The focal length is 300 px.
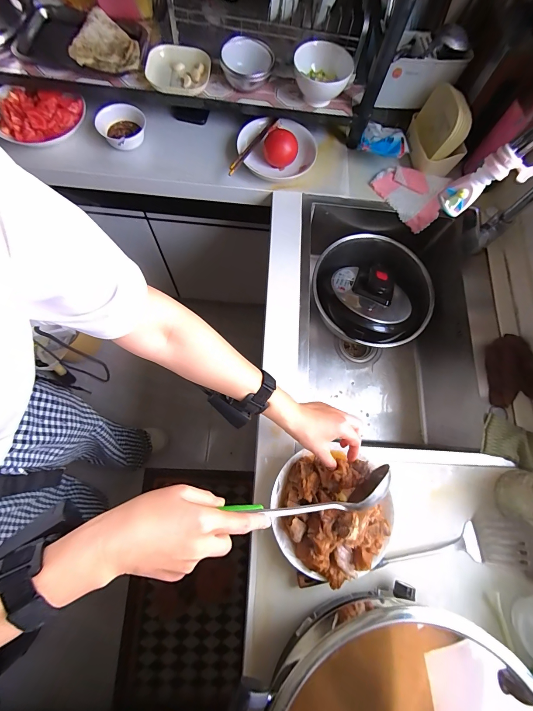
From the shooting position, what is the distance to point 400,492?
0.56 meters

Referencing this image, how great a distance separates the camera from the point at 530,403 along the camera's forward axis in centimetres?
60.9

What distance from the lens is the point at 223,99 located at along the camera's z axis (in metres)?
0.68

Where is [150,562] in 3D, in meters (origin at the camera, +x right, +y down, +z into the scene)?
(-0.103, 0.183, 0.269)

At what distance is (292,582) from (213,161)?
2.918 ft

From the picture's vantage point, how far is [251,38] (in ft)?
2.16

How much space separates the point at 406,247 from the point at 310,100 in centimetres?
42.0

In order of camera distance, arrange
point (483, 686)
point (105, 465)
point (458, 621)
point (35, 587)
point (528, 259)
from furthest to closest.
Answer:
point (105, 465) → point (528, 259) → point (483, 686) → point (458, 621) → point (35, 587)

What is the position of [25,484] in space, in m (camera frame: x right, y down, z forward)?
(-0.395, 0.211, 0.498)

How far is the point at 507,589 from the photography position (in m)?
0.54

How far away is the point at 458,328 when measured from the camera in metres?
0.78

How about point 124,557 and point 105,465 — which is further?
point 105,465

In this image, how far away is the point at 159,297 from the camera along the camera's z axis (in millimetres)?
334

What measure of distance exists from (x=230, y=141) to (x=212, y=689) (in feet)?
5.95

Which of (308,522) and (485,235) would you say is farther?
(485,235)

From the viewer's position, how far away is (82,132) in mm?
707

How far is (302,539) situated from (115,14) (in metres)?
1.17

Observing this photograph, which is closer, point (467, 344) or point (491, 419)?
point (491, 419)

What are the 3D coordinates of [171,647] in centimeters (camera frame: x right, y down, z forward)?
(-36.1, 111.5, 116.4)

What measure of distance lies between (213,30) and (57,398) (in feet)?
2.78

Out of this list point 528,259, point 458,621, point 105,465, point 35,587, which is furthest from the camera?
point 105,465

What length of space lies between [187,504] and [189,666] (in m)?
1.36

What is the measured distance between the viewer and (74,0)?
0.70 m
